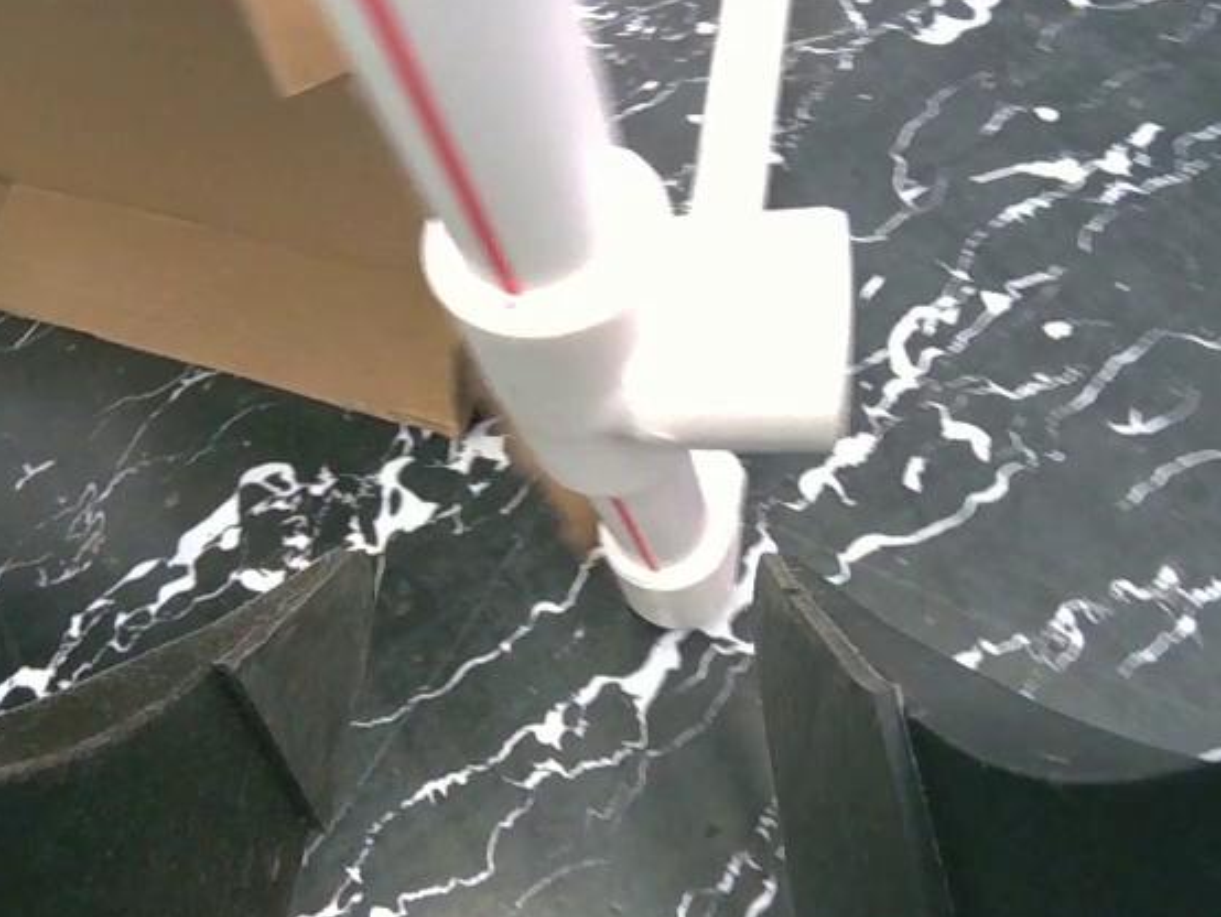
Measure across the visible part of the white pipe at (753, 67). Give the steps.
Actual size ≈ 2.7 cm
Edges: (711, 62), (781, 71)
Size in pixels = sqrt((781 - 711)^2 + (71 - 62)^2) = 71 px
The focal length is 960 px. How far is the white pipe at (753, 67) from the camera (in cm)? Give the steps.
Depth = focal length * actual size / size in pixels = 960 * 2.7 / 71 = 36.5 cm
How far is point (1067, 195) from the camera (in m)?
0.323
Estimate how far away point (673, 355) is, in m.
0.137
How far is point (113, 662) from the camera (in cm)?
31.4
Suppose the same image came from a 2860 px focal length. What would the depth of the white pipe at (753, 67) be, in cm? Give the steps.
Depth = focal length * actual size / size in pixels = 2860 * 2.7 / 71 = 108.8 cm
